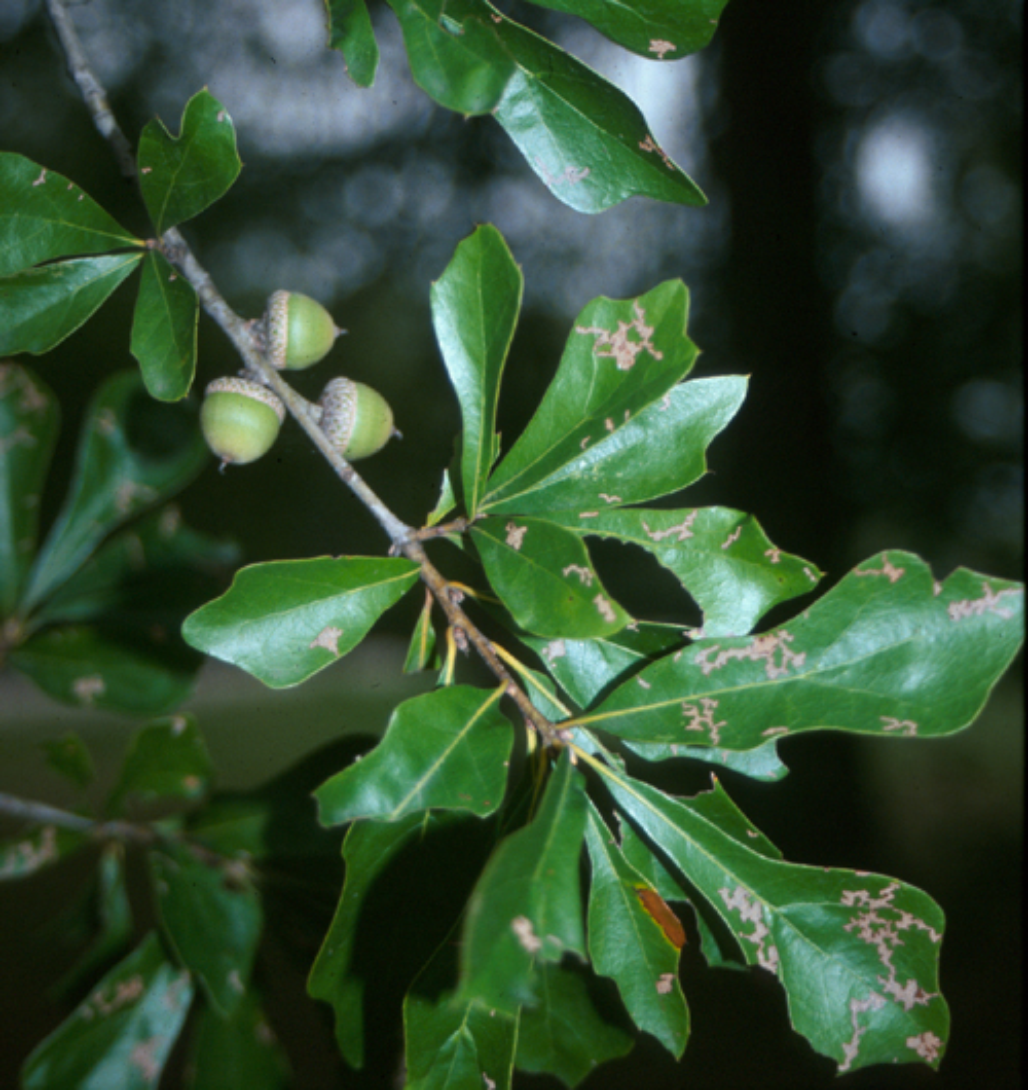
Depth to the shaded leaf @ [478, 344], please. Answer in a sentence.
The camera's distance to the shaded leaf @ [478, 344] comes out to 14.4 cm.
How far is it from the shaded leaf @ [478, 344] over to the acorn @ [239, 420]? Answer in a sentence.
The distance separating the shaded leaf @ [478, 344] and the acorn @ [239, 420] is roughly 4.7 cm.
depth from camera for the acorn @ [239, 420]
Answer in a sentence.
The distance between the lens and the acorn @ [239, 420] is 17.0 cm.
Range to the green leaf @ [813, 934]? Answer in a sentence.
Along the camera's viewing axis, the green leaf @ [813, 934] is 14.2 cm out.
